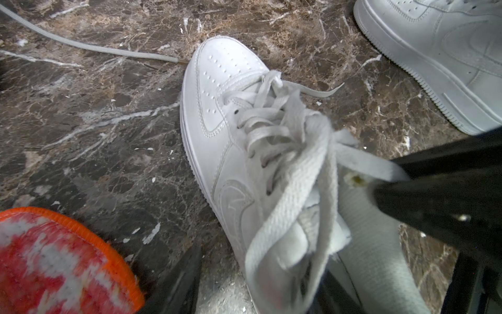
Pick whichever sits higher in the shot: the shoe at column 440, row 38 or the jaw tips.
the shoe at column 440, row 38

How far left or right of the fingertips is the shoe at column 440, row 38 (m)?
0.265 metres to the right

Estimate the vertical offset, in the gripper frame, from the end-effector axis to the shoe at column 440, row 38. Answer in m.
0.109 metres up

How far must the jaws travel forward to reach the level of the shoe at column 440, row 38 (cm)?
21.7 centimetres

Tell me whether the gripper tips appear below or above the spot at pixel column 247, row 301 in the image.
above

